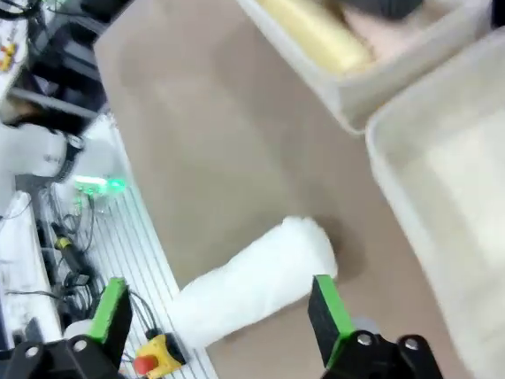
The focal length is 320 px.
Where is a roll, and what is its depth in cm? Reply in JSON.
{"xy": [268, 275], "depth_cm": 32.0}
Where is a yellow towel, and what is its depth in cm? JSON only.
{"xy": [323, 36], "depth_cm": 31.0}
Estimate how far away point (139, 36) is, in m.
0.595
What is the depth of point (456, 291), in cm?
27.8
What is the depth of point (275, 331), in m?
0.388
